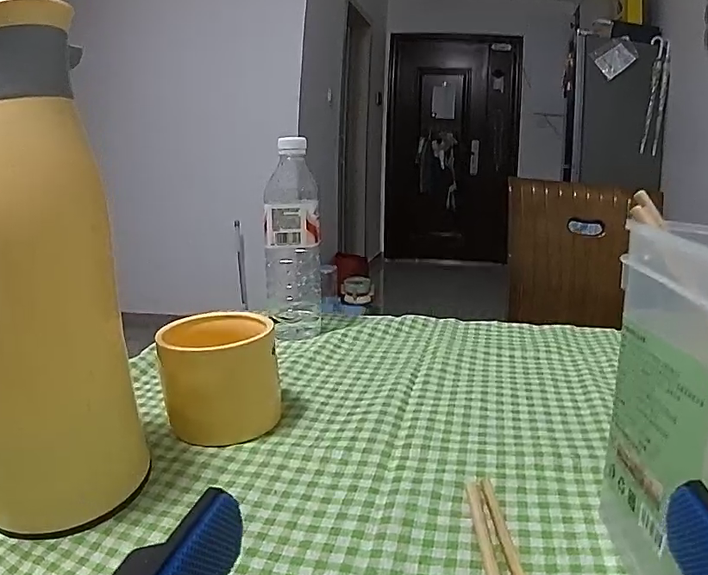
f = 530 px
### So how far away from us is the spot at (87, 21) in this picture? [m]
approximately 2.774 metres

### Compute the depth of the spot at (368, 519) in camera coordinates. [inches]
approximately 11.5 inches

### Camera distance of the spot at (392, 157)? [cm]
approximately 480.2 centimetres

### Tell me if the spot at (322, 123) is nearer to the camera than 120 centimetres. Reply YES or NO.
NO

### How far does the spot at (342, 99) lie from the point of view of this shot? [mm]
approximately 3541 millimetres

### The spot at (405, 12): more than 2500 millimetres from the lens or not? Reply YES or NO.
YES

